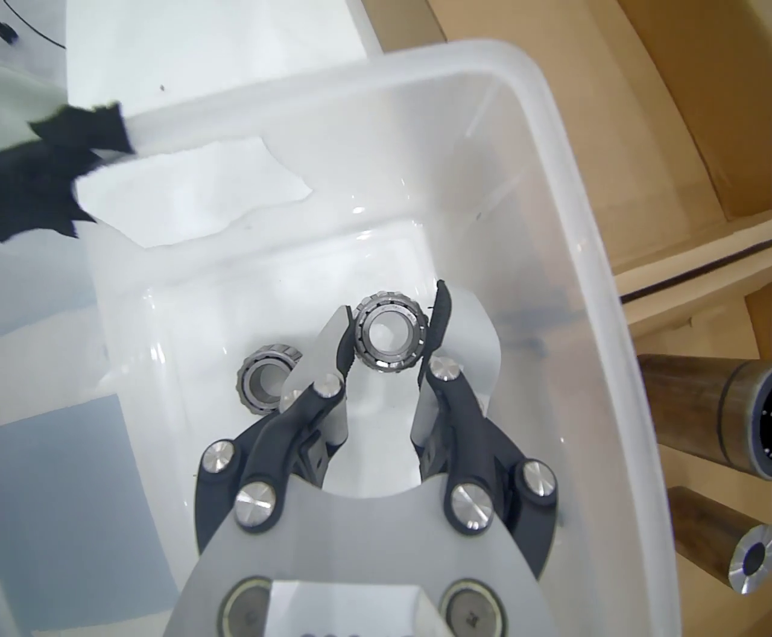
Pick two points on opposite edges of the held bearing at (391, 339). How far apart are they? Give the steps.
True size ≈ 3.4 cm
Edges: (391, 292), (391, 372)
Size in the image = 372 - 292 = 80 px
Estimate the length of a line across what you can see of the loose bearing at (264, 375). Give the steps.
True size ≈ 3.5 cm
Edges: (249, 409), (279, 344)
Size in the image = sqrt((279 - 249)^2 + (409 - 344)^2) = 72 px
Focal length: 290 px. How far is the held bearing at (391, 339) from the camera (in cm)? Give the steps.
Depth = focal length * true size / size in the image = 290 * 3.4 / 80 = 12.3 cm
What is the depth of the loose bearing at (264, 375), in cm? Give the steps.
Depth = focal length * true size / size in the image = 290 * 3.5 / 72 = 14.1 cm
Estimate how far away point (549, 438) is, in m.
0.108
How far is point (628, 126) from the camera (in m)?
0.182
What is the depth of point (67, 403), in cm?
15.9
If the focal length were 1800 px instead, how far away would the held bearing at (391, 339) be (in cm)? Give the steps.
Depth = focal length * true size / size in the image = 1800 * 3.4 / 80 = 76.5 cm
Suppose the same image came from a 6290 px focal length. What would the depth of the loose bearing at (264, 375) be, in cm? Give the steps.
Depth = focal length * true size / size in the image = 6290 * 3.5 / 72 = 305.8 cm
